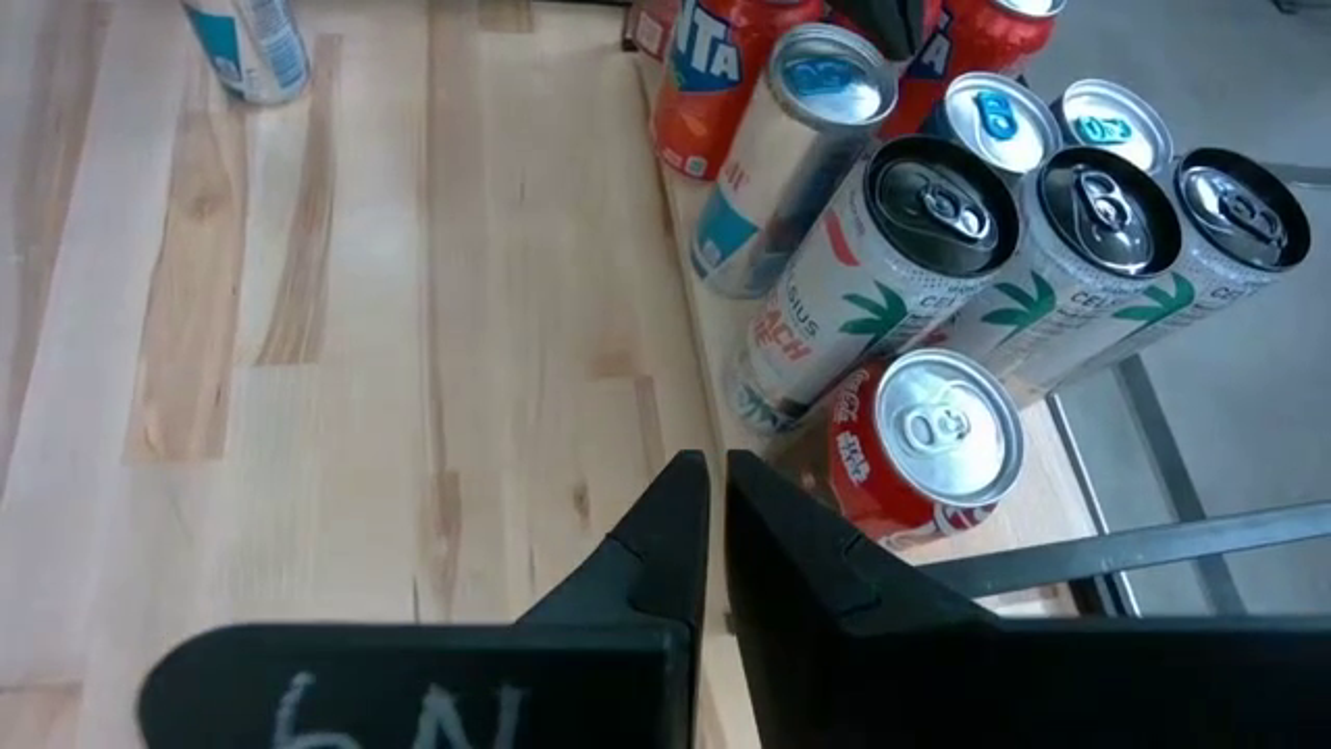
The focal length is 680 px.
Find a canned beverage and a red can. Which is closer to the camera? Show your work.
Canned beverage: pixel (907, 246), depth ≈ 20.5 cm
Red can: pixel (728, 30), depth ≈ 29.8 cm
Compare the depths: 20.5 < 29.8
Closer to the camera: canned beverage
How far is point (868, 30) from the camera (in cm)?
26.1
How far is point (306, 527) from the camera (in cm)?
32.1
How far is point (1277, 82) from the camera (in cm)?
216.1
